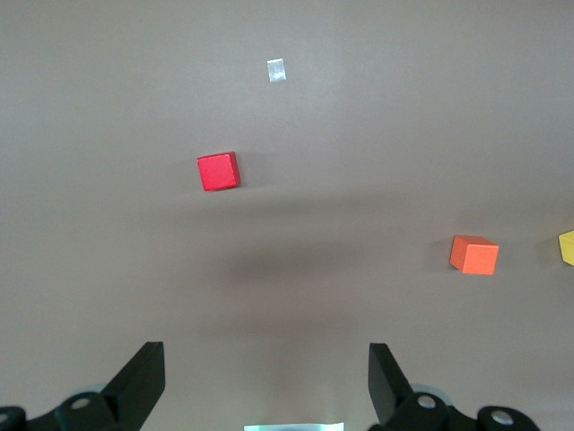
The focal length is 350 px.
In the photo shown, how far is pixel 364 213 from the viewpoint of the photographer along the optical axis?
57.1 cm

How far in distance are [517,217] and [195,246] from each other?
542mm

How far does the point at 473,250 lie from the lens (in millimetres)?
540

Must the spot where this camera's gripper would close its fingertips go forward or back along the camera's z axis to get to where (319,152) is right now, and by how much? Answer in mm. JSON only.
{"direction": "forward", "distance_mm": 382}

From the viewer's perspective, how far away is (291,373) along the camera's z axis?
0.643 metres

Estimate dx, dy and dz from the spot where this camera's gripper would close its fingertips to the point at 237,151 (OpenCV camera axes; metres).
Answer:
(-0.072, -0.169, 0.380)

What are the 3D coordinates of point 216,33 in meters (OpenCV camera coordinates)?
(-0.106, -0.270, 0.502)

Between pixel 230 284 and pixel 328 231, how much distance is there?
0.625 ft

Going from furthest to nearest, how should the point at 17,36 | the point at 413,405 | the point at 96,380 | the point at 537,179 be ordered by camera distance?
the point at 96,380 > the point at 537,179 > the point at 17,36 > the point at 413,405

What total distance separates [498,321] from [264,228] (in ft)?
1.495

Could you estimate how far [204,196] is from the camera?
561mm

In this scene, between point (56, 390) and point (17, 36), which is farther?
point (56, 390)

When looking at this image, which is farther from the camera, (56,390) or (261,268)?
(56,390)

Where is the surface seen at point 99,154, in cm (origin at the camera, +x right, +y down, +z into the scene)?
(-29.9, -10.1, 54.2)

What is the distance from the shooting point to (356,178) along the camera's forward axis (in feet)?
1.826

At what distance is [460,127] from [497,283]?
282 mm

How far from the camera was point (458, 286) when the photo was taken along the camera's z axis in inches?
23.85

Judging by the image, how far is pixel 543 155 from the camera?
0.552 meters

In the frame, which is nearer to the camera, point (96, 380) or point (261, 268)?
point (261, 268)

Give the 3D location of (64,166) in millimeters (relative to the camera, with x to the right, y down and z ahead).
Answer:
(-357, -84, 545)

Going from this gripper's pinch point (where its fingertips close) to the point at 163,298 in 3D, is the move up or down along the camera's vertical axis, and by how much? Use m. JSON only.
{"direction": "down", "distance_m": 0.075}

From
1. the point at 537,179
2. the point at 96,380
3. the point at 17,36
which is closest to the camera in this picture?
the point at 17,36

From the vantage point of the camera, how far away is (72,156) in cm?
54.2

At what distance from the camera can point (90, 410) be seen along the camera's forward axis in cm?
10.0

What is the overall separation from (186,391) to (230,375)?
0.089 m

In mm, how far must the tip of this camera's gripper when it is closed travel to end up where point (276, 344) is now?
491

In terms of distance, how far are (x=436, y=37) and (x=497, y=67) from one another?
105 mm
